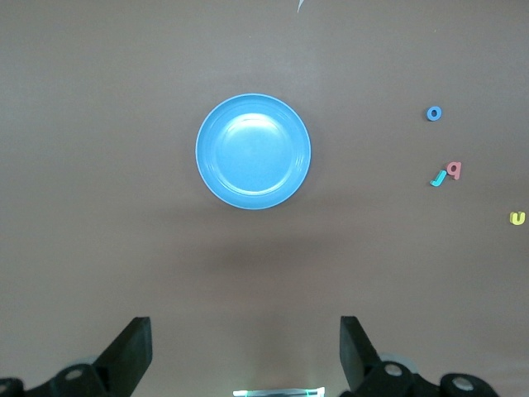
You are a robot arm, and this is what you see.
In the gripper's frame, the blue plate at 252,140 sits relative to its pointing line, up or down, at 13.5 centimeters up.
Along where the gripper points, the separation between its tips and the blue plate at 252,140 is 41.1 centimeters.
